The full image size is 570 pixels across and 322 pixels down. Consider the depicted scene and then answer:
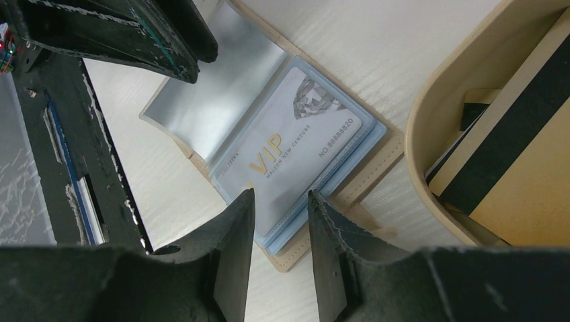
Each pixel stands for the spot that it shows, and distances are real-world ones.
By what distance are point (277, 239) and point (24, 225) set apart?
323mm

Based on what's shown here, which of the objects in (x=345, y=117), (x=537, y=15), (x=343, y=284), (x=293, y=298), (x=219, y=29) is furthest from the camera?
(x=219, y=29)

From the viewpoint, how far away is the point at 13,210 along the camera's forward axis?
33.2 centimetres

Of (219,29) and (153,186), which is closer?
(219,29)

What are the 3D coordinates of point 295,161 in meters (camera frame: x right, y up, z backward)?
(0.006, 0.000, -0.158)

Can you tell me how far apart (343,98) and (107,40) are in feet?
0.412

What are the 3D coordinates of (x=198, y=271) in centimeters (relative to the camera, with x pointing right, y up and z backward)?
(-1.6, -2.0, -5.3)

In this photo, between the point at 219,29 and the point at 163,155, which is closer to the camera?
the point at 219,29

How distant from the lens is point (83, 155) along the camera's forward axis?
0.276 meters

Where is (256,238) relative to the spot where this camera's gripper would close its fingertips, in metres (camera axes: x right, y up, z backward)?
(-0.014, -0.028, -0.019)

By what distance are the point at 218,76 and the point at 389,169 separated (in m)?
0.122

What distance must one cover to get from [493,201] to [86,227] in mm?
305

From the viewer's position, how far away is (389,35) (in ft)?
0.491

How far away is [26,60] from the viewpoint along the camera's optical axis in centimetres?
32.9

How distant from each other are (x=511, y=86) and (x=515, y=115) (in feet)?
0.039

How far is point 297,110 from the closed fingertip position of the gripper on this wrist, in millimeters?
48

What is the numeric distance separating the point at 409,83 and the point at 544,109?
54 millimetres

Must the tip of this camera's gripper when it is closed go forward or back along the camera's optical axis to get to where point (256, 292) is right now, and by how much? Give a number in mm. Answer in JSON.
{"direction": "forward", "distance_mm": 29}

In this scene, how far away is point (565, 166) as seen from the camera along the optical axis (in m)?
0.101

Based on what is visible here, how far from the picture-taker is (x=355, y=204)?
15.1 centimetres

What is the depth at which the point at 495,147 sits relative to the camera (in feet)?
0.367

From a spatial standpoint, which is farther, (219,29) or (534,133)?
(219,29)

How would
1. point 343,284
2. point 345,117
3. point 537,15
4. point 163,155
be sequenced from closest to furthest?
1. point 343,284
2. point 537,15
3. point 345,117
4. point 163,155

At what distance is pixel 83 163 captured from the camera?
0.276m

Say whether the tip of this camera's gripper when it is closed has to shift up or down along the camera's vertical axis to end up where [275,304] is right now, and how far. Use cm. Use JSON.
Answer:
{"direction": "down", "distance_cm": 6.8}

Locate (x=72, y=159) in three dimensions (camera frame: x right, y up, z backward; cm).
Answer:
(-20.7, 0.2, -28.4)

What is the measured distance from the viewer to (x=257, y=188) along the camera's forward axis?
0.169 m
